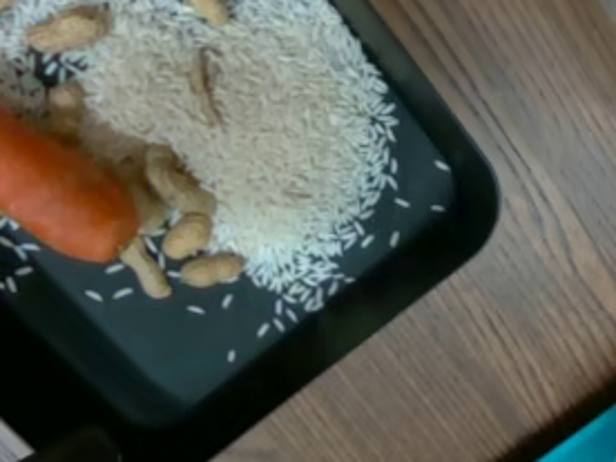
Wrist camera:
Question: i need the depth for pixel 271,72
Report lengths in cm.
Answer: I'd estimate 27.9 centimetres.

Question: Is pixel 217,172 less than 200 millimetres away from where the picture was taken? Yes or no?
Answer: No

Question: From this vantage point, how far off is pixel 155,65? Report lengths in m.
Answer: Looks like 0.281 metres.

